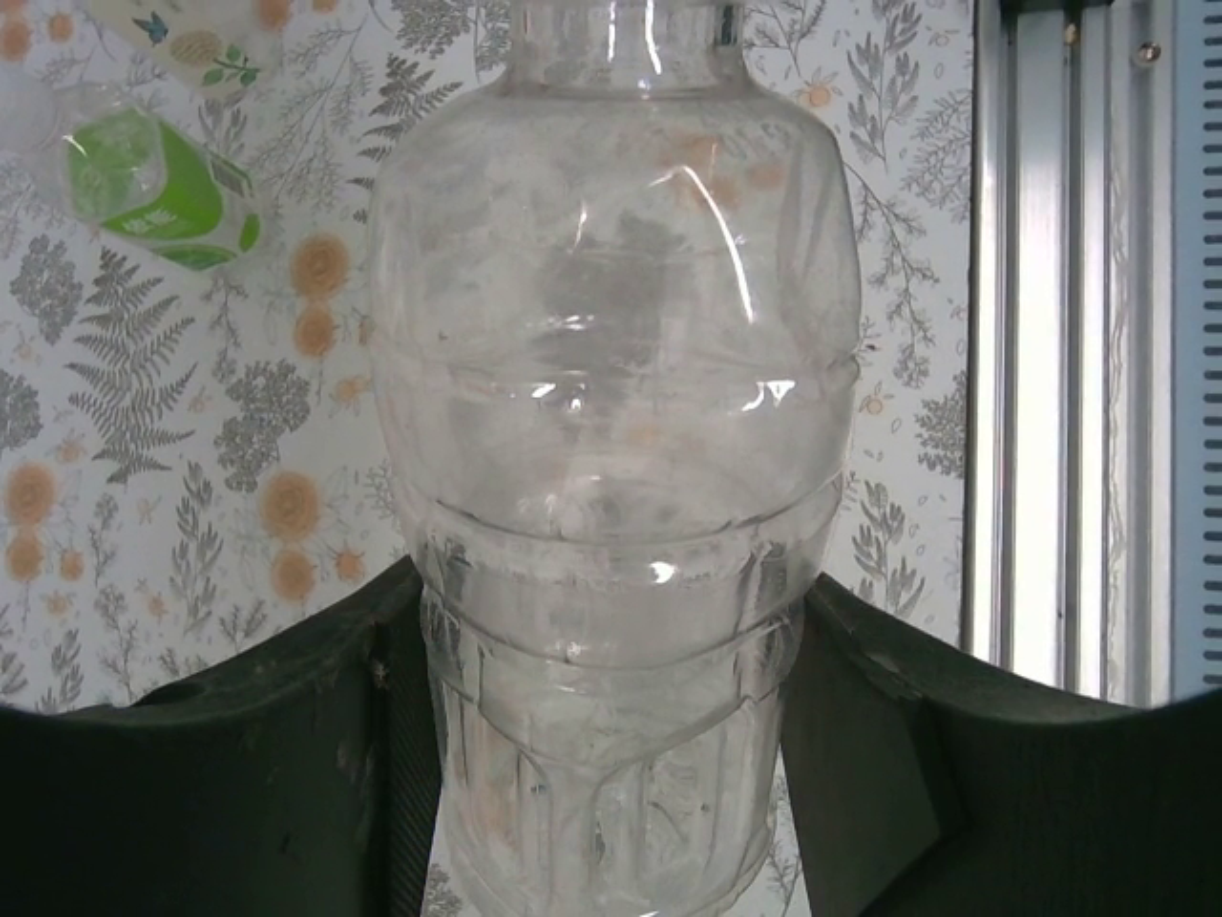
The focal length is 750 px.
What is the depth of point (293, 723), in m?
0.068
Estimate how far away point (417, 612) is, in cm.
10.8
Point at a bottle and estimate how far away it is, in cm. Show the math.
Pixel: (117, 167)
Endpoints: (88, 223), (153, 115)
Size in the image = √((153 - 88)² + (223 - 115)²) = 126 px
Physical size ≈ 6.4 cm
Depth = focal length × physical size / size in the image = 750 × 6.4 / 126 = 38.1 cm
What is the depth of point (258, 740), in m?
0.063
